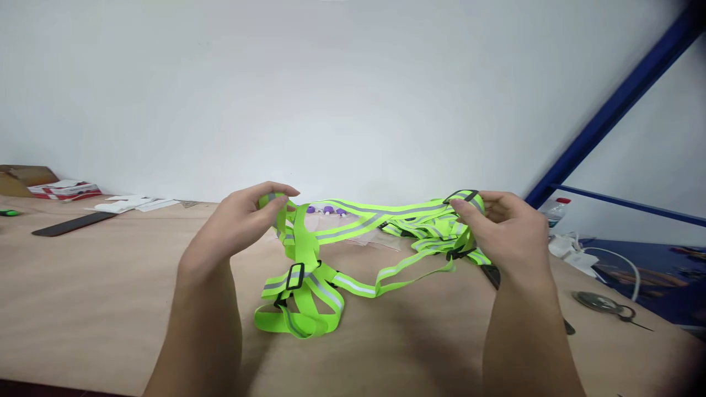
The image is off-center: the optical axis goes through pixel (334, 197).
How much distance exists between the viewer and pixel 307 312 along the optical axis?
31.4 cm

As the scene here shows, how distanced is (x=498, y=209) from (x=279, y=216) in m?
0.30

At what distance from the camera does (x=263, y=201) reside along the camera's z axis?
235 millimetres

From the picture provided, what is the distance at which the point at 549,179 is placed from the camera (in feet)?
1.97

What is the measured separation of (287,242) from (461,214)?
258 mm

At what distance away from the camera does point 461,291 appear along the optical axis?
0.38m

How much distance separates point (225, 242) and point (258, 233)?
32mm

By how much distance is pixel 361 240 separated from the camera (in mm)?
536

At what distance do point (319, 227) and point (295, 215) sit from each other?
30.7cm

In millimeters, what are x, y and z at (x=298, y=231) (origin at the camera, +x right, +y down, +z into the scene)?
(-62, 80, 298)

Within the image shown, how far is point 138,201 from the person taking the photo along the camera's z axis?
74.5cm

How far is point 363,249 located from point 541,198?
2.370 ft

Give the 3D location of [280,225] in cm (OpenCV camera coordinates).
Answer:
(-8.2, 5.9, 26.2)

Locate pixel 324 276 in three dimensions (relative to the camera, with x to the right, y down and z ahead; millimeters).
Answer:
(-22, 245, 398)

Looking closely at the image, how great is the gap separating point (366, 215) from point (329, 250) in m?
0.25

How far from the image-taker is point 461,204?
0.21 metres

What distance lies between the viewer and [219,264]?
169 mm

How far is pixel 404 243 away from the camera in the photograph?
550 mm
